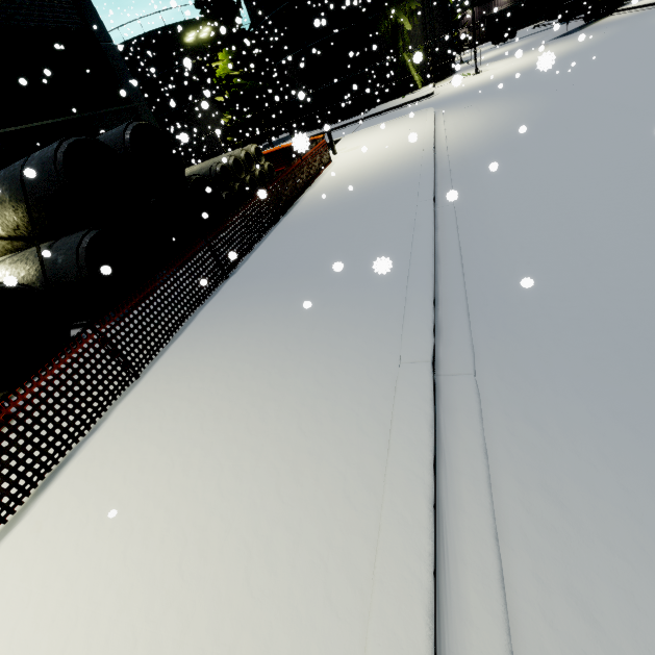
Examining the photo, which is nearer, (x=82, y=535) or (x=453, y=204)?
(x=82, y=535)

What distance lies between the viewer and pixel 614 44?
17049mm

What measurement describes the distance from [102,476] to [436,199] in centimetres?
788

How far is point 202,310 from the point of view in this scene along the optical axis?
645 centimetres

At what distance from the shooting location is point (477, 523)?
238 centimetres

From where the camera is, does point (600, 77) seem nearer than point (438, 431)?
No

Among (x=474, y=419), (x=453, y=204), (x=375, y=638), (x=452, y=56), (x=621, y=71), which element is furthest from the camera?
(x=452, y=56)

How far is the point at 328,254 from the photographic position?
6670 millimetres

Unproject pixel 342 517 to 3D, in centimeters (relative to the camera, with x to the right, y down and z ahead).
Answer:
(11, 144, 254)

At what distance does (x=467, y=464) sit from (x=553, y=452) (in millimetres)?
679

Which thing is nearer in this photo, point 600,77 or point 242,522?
point 242,522

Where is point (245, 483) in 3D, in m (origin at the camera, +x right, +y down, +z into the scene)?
(-0.75, 1.43, 3.05)

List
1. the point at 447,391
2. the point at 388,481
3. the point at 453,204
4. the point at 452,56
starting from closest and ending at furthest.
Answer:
the point at 388,481 → the point at 447,391 → the point at 453,204 → the point at 452,56

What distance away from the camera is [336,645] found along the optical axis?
197 cm

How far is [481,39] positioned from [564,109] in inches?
2991

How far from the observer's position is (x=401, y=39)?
90.1 feet

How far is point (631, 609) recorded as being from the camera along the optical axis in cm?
188

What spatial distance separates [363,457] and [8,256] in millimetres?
10940

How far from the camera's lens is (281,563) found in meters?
2.41

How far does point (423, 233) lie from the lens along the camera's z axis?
5.92m

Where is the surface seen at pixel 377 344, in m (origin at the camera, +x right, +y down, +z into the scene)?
(0.60, 0.20, 4.00)

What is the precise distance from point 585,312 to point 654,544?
7.76 ft

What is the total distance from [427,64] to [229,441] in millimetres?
36846
